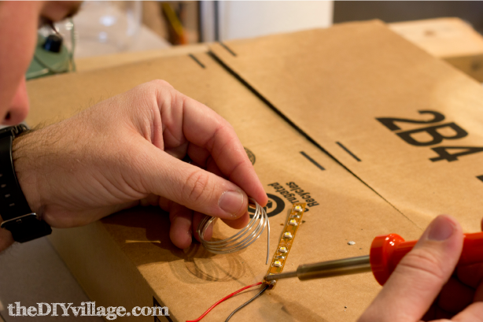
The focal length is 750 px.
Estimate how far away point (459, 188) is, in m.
0.58
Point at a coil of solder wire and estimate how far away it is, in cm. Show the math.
Pixel: (240, 235)
Edge pixels: (201, 242), (269, 224)
Span in pixels = √((269 − 201)² + (242 − 224)²) = 70 px
Real span ≈ 4.9 cm
Depth = focal length × real span / span in pixels = 750 × 4.9 / 70 = 52.5 cm
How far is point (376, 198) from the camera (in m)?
0.57
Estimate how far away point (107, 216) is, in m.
0.55
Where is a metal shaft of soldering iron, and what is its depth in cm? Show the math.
Pixel: (326, 269)
Edge pixels: (265, 278), (370, 263)
Span in pixels = √((370 − 265)² + (278 − 263)²) = 106 px
Real span ≈ 6.5 cm
Depth = focal length × real span / span in pixels = 750 × 6.5 / 106 = 46.0 cm
